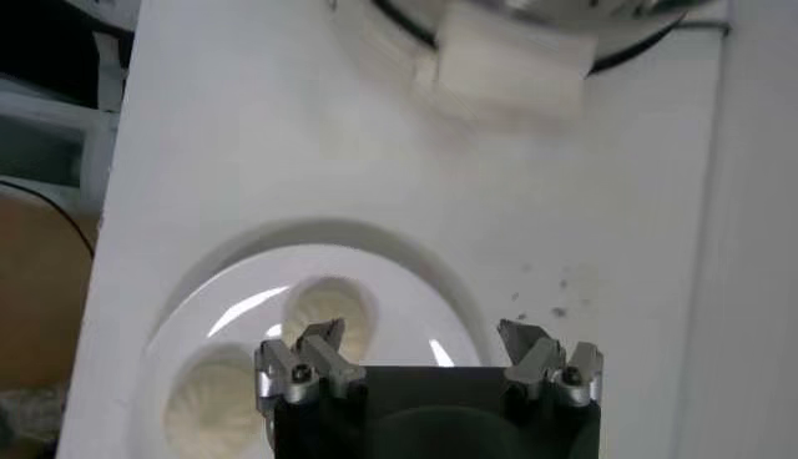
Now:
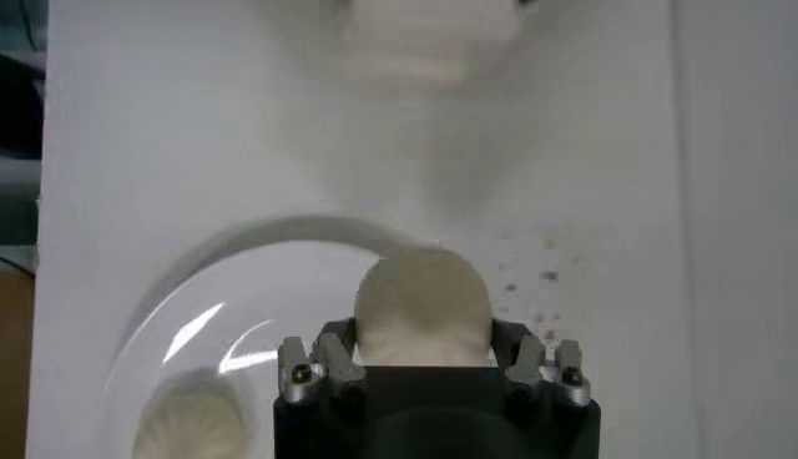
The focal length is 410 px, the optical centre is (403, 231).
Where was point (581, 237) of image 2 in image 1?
[595, 281]
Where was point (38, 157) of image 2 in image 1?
[85, 108]
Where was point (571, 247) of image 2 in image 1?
[584, 289]
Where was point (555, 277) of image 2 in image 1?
[564, 314]
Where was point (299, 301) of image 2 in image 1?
[331, 300]
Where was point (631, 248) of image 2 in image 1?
[639, 299]
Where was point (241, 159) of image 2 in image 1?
[297, 160]
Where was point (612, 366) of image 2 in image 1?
[603, 403]
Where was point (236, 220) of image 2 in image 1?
[284, 216]
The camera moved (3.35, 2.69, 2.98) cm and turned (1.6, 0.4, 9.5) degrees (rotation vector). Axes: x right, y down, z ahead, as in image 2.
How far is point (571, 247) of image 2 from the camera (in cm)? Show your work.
In image 1: (584, 289)
Lens distortion: small
Without the rotation = (584, 289) rotated by (-1.6, -0.4, -9.5) degrees = (589, 270)
Shift in y = 270 - 247 = 23 px
Pixels from centre = 270 - 231 = 39 px
Depth = (focal length * move down - pixels from centre * move ahead) / shift = (410 * 2.69 - 39 * 2.98) / 23 = (1102.9 - 116.22) / 23 = 986.68 / 23 = 42.9 cm
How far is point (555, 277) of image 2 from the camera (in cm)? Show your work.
In image 1: (564, 314)
Lens distortion: small
Without the rotation = (564, 314) rotated by (-1.6, -0.4, -9.5) degrees = (574, 298)
Shift in y = 298 - 277 = 21 px
Pixels from centre = 298 - 231 = 67 px
Depth = (focal length * move down - pixels from centre * move ahead) / shift = (410 * 2.69 - 67 * 2.98) / 21 = (1102.9 - 199.66) / 21 = 903.24 / 21 = 43.0 cm
